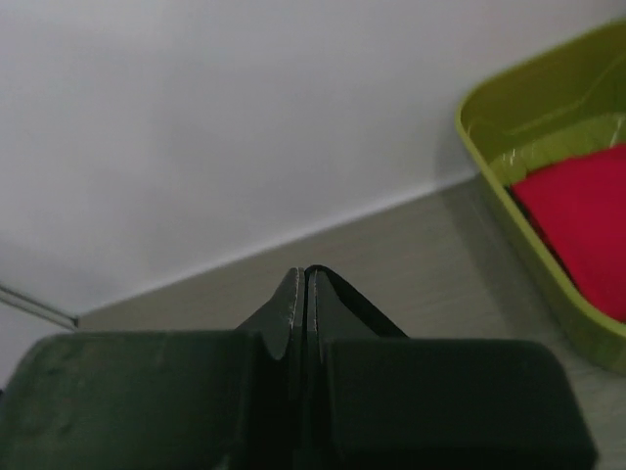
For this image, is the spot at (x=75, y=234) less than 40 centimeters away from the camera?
No
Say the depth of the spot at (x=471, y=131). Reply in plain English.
The image puts the spot at (x=471, y=131) at a depth of 51.5 centimeters.
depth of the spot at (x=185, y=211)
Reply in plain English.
The spot at (x=185, y=211) sits 66.2 centimeters from the camera.
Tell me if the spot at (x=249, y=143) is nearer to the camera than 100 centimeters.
Yes
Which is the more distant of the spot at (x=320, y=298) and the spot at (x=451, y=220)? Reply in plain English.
Between the spot at (x=320, y=298) and the spot at (x=451, y=220), the more distant from the lens is the spot at (x=451, y=220).
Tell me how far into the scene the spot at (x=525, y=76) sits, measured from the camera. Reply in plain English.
The depth of the spot at (x=525, y=76) is 49.8 centimeters.
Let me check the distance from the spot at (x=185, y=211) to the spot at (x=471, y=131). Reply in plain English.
The Euclidean distance from the spot at (x=185, y=211) to the spot at (x=471, y=131) measures 47.1 centimeters.
